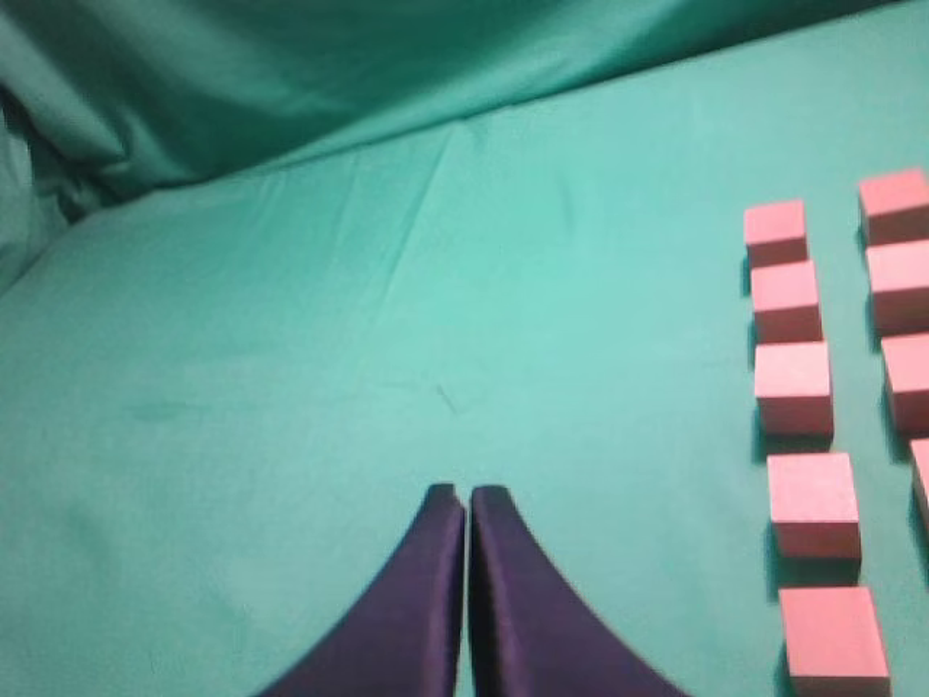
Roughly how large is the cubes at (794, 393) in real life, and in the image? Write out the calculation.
Physical size ~ 4.1 cm
Opposite edges: (794, 344), (794, 434)
Size in pixels = 434 - 344 = 90 px
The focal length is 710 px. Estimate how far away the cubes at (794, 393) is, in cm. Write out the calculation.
Depth = focal length * physical size / size in pixels = 710 * 4.1 / 90 = 32.3 cm
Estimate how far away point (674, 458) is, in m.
0.34
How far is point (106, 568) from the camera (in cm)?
45.5
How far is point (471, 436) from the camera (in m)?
0.41
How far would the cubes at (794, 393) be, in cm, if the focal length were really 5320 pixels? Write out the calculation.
Depth = focal length * physical size / size in pixels = 5320 * 4.1 / 90 = 242.4 cm
